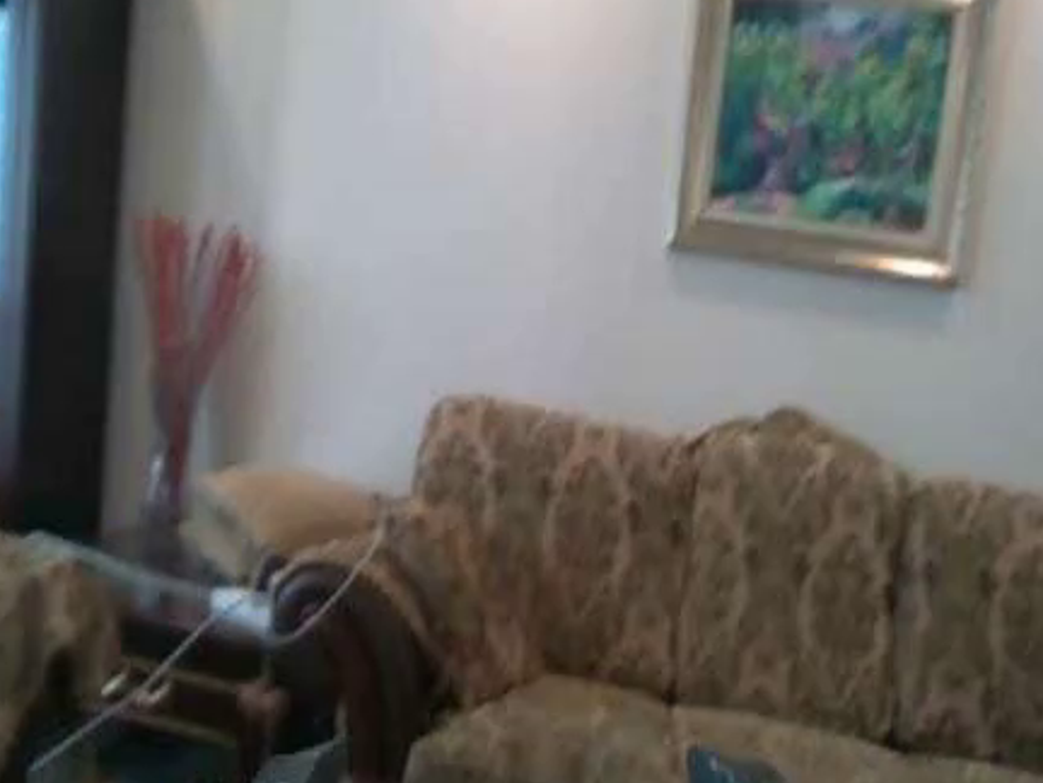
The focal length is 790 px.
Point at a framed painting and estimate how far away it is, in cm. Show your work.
Pixel: (836, 112)
Opposite edges: (694, 88), (979, 124)
Apparent size = sqrt((979 - 694)^2 + (124 - 88)^2) = 287 px
Actual size: about 77.4 cm
Distance from the camera = focal length * actual size / apparent size = 790 * 77.4 / 287 = 213.1 cm
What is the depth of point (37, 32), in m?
2.193
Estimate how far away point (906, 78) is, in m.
2.172
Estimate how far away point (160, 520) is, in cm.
237.7
